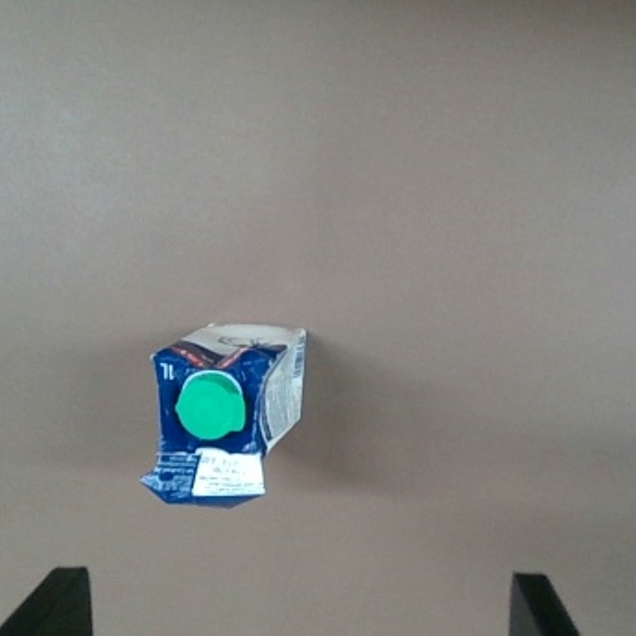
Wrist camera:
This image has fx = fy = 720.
> how wide would u say the green screw cap located at (x=209, y=406) is
Use metres.
Something like 0.034 meters.
> Say the depth of the green screw cap located at (x=209, y=406). Use metres.
0.345 meters from the camera.
